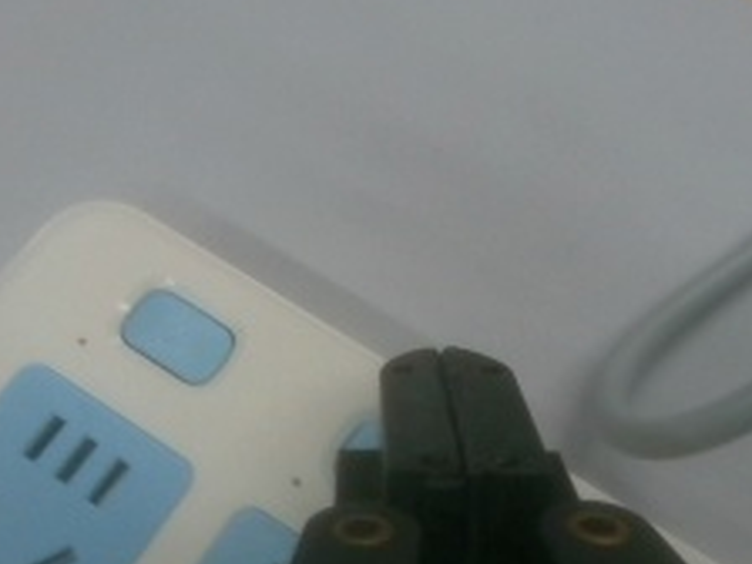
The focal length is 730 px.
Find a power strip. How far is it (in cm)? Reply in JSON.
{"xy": [41, 498], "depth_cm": 11.0}
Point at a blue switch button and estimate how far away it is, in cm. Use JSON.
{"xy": [179, 334], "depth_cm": 12.0}
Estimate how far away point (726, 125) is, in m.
0.18
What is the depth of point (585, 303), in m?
0.16
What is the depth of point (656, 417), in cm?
15.0
